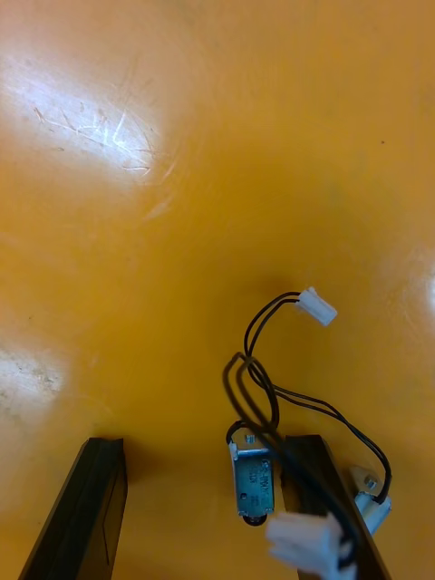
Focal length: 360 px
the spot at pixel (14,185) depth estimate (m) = 0.08
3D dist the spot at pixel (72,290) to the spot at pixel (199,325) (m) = 0.03
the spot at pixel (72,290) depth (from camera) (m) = 0.09
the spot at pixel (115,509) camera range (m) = 0.09
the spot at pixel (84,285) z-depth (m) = 0.09
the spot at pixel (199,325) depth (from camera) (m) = 0.09
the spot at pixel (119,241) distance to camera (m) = 0.09
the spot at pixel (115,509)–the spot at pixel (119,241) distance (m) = 0.07
